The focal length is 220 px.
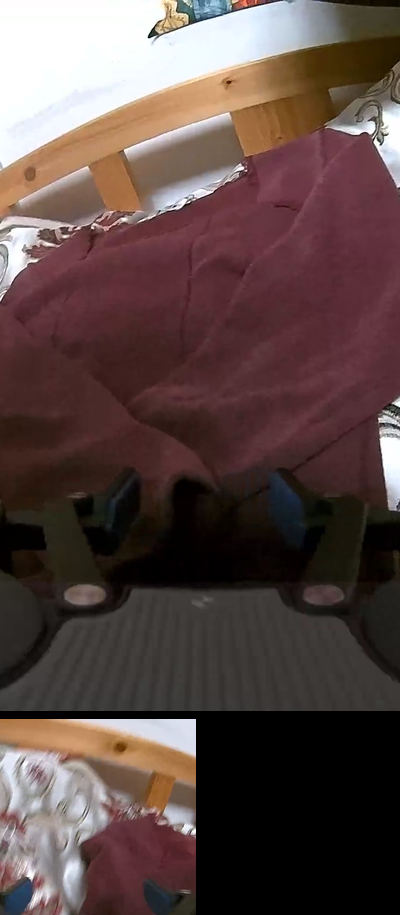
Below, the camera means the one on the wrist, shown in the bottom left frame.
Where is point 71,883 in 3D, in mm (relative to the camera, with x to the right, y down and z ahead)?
(-30, 78, 250)

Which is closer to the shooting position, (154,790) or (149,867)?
(149,867)

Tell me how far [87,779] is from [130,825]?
0.342 ft

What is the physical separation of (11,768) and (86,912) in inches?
7.95

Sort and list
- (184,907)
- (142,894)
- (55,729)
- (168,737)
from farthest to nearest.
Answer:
(168,737) > (55,729) > (142,894) > (184,907)

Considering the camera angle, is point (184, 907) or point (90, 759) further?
point (90, 759)

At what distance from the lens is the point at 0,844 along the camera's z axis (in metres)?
0.207

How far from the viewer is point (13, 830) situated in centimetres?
23.1

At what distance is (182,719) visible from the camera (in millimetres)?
439

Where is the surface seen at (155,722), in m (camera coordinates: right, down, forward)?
(0.123, -0.203, 0.433)

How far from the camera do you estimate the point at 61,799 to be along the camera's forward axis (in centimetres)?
31.7

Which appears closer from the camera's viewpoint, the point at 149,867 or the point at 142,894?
the point at 142,894

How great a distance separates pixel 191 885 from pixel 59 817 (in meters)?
0.202

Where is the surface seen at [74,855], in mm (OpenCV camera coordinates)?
(-31, 51, 288)

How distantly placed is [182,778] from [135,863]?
0.243 m

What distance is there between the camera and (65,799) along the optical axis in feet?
1.053

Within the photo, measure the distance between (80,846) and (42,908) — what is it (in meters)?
0.116

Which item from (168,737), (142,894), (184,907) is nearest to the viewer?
(184,907)

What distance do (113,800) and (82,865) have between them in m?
0.151

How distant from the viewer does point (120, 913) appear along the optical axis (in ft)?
0.673

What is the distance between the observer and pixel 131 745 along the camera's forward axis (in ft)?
1.248

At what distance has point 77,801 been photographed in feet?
1.089

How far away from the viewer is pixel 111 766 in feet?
1.339
